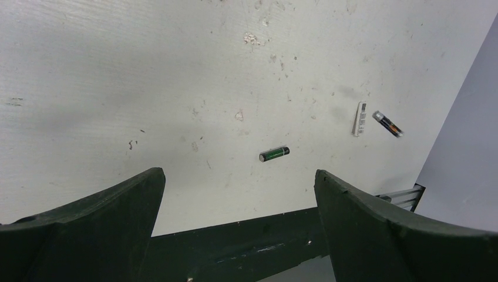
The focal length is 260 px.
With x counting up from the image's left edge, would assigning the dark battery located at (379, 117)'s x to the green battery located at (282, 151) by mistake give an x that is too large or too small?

too large

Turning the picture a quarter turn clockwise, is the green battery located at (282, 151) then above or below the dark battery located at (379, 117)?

above

